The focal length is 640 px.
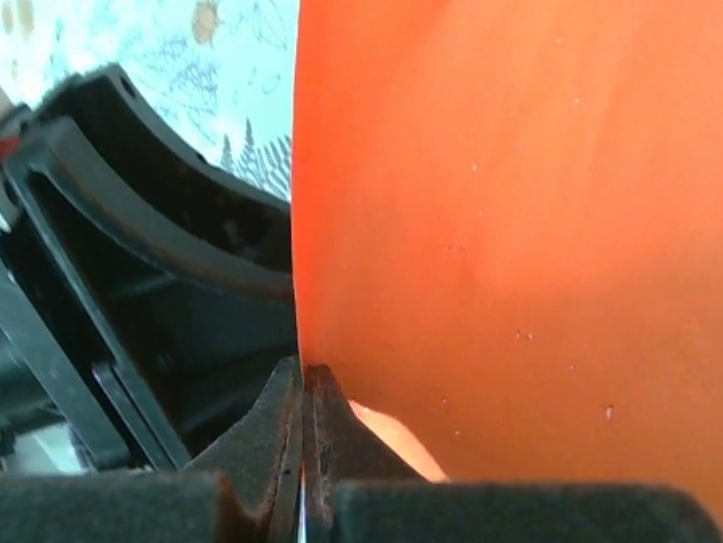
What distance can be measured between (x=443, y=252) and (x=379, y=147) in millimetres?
34

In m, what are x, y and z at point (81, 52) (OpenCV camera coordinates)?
(-0.173, -0.135, 0.381)

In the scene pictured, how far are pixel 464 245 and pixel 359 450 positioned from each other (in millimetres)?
99

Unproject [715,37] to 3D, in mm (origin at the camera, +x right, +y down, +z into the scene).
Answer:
(76, -50, 144)

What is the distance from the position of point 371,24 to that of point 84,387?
4.61 inches

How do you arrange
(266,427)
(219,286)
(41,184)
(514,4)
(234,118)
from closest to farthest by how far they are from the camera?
(266,427), (41,184), (219,286), (514,4), (234,118)

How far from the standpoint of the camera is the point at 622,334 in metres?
0.165

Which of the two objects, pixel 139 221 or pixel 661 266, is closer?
pixel 139 221

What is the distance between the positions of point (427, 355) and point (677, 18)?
9.9 centimetres

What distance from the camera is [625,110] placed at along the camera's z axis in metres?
0.157

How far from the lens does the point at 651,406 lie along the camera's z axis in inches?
6.39

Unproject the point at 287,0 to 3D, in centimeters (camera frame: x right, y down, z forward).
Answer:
(-2.8, -10.3, 24.2)

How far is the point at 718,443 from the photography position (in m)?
0.155

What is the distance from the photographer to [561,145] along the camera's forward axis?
0.544 ft

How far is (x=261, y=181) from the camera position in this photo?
0.899 feet

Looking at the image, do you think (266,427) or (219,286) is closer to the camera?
(266,427)

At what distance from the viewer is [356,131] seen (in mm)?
169

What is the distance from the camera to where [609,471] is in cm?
16.6

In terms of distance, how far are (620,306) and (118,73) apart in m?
0.155

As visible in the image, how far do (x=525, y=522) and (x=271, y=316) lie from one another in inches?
5.10

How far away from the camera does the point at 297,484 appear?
0.079 meters

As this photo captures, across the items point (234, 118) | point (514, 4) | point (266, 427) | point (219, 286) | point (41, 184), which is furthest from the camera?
point (234, 118)

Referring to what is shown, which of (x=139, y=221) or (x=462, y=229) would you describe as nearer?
(x=139, y=221)
